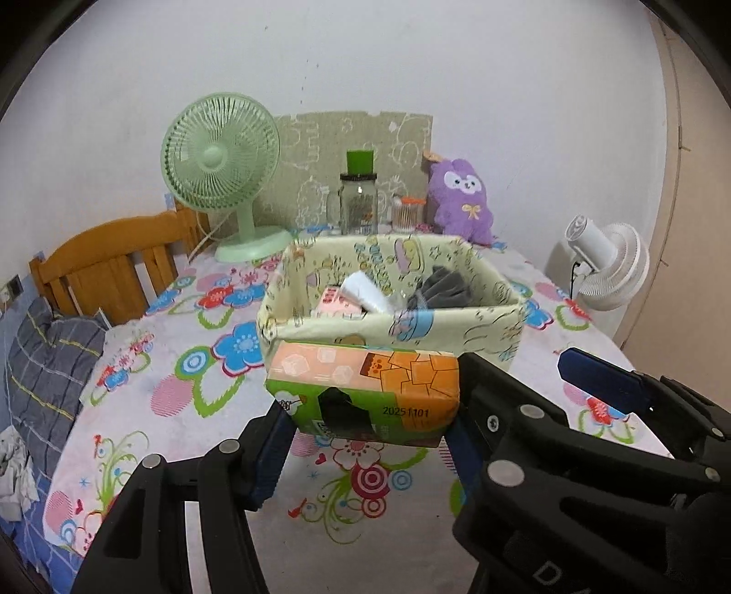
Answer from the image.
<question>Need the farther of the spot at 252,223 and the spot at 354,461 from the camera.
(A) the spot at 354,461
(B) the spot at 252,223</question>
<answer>(B)</answer>
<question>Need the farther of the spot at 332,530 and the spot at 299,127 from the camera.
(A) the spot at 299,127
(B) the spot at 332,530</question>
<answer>(A)</answer>
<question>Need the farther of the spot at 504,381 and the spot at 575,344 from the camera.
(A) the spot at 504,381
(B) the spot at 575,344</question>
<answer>(B)</answer>
